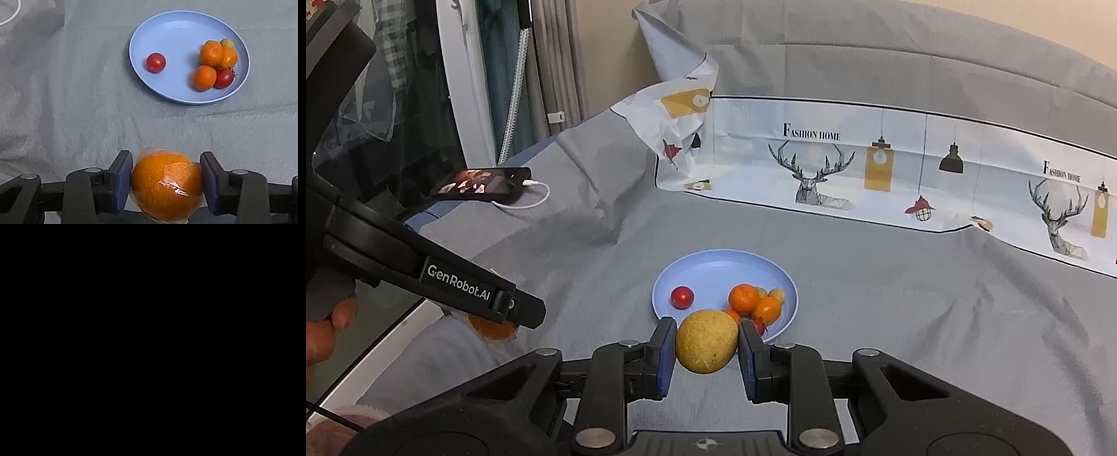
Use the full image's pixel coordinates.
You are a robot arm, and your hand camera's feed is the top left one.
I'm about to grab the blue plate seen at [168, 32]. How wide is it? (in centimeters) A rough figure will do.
Best guess: 20 cm.
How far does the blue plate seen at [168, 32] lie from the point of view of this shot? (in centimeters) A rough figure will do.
50 cm or so.
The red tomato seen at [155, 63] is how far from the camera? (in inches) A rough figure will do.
17 in, roughly.
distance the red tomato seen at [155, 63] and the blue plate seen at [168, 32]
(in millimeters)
~86 mm
